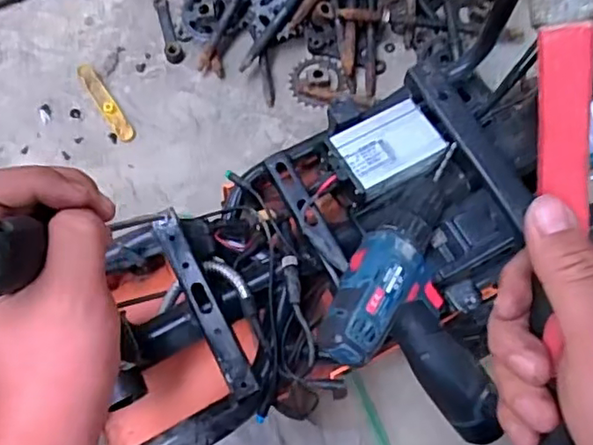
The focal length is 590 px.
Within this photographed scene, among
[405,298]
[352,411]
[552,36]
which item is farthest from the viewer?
[352,411]

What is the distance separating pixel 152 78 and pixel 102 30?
13.4 cm

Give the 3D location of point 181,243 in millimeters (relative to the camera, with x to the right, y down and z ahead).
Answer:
(-107, 19, 548)

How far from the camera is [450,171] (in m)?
0.60

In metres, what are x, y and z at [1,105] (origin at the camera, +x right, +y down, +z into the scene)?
(-0.471, -0.187, 0.941)

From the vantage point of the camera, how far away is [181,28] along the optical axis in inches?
37.57

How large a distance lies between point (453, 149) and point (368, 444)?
16.48 inches

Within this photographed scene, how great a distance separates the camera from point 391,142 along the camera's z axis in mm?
582

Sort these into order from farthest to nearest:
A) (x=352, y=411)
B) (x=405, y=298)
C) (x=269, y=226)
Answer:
(x=352, y=411)
(x=269, y=226)
(x=405, y=298)

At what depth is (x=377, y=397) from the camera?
2.622 feet

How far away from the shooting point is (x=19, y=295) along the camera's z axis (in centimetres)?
24.5

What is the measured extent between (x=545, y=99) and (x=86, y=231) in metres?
0.20

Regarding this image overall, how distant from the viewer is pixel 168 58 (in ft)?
3.12

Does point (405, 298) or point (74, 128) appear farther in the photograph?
point (74, 128)

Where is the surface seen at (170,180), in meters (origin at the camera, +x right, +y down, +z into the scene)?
(-0.191, -0.063, 0.891)

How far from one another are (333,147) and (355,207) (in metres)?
0.07

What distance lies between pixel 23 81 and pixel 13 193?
80.1cm

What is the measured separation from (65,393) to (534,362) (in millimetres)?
198

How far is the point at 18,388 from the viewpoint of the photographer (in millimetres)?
250

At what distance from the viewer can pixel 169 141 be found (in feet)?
3.00

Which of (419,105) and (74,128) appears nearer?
(419,105)

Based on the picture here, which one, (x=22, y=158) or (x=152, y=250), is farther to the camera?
(x=22, y=158)

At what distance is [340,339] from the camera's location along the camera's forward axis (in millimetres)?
465
